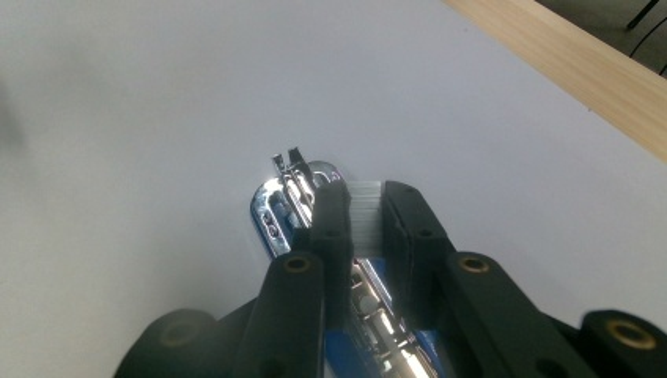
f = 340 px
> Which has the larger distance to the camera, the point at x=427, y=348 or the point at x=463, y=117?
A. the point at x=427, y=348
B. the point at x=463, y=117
B. the point at x=463, y=117
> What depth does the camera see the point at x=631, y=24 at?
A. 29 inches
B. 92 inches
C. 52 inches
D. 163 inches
C. 52 inches
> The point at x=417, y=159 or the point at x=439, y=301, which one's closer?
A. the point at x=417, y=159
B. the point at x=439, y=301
B. the point at x=439, y=301
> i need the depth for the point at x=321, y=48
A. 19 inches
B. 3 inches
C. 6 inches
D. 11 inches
D. 11 inches
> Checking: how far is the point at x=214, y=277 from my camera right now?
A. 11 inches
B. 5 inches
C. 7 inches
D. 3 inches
C. 7 inches
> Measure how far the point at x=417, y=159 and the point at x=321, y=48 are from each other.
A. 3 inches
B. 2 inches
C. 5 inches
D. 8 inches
C. 5 inches
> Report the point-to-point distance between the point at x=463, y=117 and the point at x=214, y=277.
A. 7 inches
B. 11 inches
A. 7 inches
